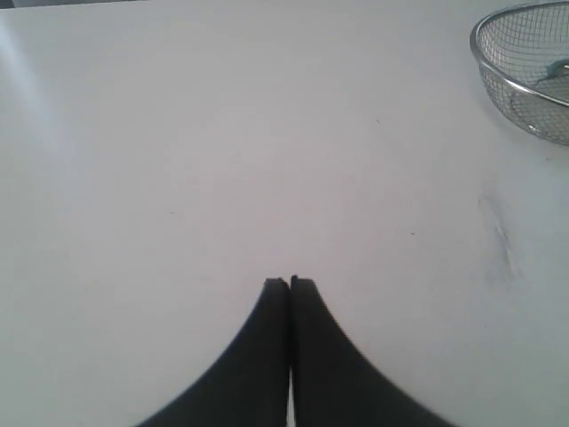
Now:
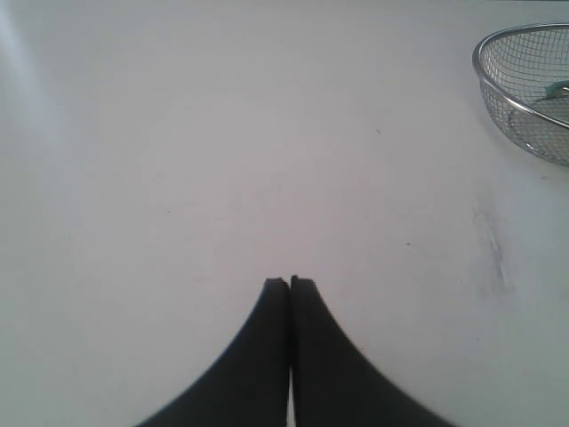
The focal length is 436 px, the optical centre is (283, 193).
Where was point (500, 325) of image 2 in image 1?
[508, 313]
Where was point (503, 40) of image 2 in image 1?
[501, 20]
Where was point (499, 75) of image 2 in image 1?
[498, 56]
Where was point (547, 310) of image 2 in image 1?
[556, 296]
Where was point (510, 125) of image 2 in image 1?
[512, 108]
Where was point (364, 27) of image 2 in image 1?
[359, 15]
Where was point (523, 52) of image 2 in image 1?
[521, 31]
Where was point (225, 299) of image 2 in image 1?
[228, 301]
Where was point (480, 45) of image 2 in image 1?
[477, 27]
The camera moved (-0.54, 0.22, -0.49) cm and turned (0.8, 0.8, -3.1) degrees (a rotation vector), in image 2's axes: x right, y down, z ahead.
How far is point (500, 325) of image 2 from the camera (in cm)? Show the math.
Match in image 1: (508, 313)
Lens distortion: small
Corrected for the turn = (508, 313) rotated by (-0.8, -0.8, 3.1) degrees = (494, 331)
Parallax in x = 494 − 500 = -6 px, too small to triangulate
Estimated depth ≈ 27.0 cm
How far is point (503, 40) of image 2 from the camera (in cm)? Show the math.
Match in image 1: (501, 20)
Lens distortion: small
Corrected for the turn = (501, 20) rotated by (-0.8, -0.8, 3.1) degrees = (501, 40)
Parallax in x = 501 − 503 = -2 px, too small to triangulate
Estimated depth ≈ 42.3 cm
